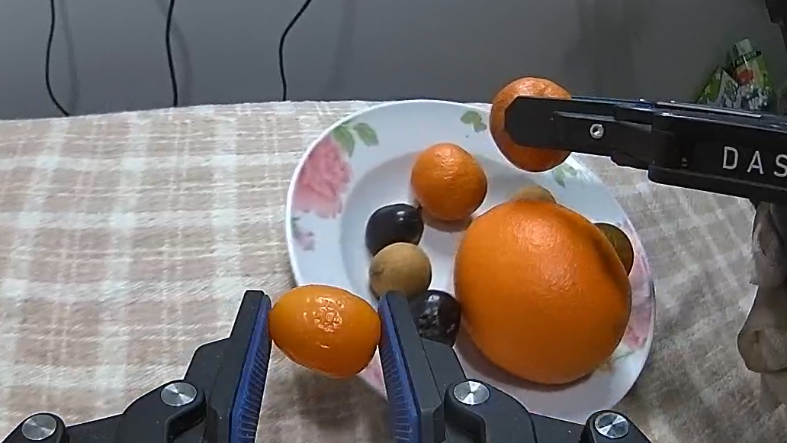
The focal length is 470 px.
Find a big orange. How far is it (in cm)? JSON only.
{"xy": [544, 292], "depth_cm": 14.2}
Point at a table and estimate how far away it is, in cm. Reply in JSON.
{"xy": [67, 227], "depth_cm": 19.7}
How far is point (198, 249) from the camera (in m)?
0.20
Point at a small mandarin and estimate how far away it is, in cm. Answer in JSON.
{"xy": [448, 182], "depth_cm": 21.0}
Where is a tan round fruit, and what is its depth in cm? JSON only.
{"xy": [399, 270], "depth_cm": 17.9}
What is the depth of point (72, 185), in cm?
21.4
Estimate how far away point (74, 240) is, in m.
0.19
